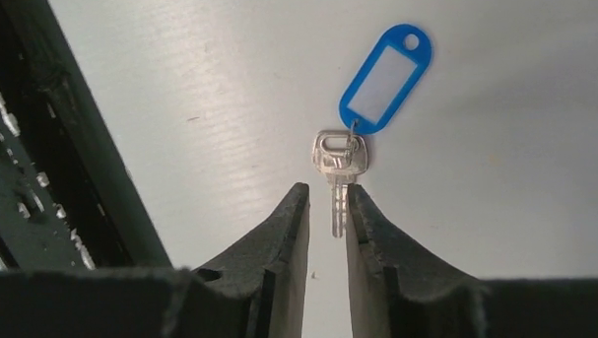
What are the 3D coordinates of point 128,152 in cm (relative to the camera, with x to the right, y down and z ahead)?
(-7.8, -0.8, 20.0)

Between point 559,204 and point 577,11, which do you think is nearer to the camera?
point 577,11

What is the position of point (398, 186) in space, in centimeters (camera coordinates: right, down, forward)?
(4.5, 0.8, 18.8)

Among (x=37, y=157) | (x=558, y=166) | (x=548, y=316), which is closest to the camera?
(x=548, y=316)

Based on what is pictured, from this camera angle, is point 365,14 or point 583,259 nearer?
point 365,14

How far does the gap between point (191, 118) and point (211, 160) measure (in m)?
0.021

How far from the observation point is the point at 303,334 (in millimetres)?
231

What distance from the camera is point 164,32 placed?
0.174m

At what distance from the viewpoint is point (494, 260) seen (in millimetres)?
196

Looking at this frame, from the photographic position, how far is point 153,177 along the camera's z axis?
20.3 cm

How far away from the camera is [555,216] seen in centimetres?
18.3

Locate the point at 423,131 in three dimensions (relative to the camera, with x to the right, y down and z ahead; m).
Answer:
(0.053, -0.016, 0.176)

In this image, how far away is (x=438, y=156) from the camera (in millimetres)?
179

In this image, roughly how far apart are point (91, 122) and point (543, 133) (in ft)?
0.665

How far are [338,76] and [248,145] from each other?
5.0cm

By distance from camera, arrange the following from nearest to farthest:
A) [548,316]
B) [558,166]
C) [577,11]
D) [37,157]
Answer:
[548,316] < [577,11] < [558,166] < [37,157]

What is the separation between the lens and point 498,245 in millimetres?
193

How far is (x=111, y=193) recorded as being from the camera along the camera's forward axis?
220mm

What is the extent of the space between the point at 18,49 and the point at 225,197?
4.44 inches

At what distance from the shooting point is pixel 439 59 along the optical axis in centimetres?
16.3

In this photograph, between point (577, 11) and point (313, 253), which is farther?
point (313, 253)

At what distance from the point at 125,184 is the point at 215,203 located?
1.88 inches

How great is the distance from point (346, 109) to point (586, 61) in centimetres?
9.7
